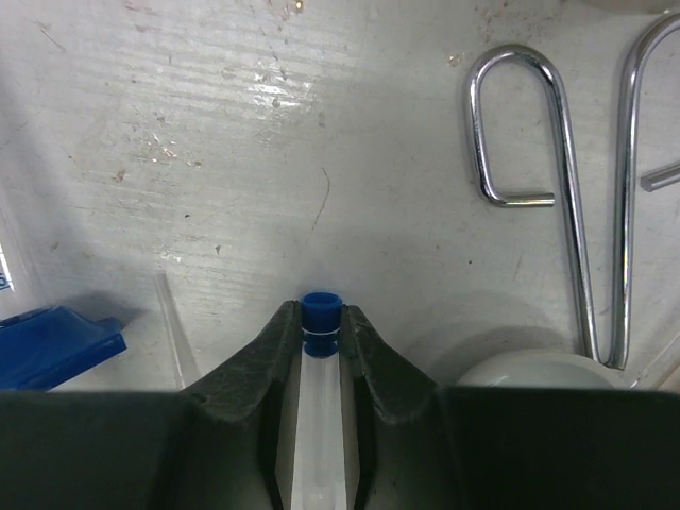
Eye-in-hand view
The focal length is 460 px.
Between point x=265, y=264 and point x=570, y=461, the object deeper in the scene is point x=265, y=264.
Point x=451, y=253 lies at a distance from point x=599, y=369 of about 56 mm.
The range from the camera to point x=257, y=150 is 142 mm.
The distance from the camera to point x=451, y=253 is 153 mm.
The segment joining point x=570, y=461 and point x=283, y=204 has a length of 125 mm.
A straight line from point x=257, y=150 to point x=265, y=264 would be 37 mm long.
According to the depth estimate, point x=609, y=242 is 153 mm from the camera.
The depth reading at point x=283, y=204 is 147 mm.
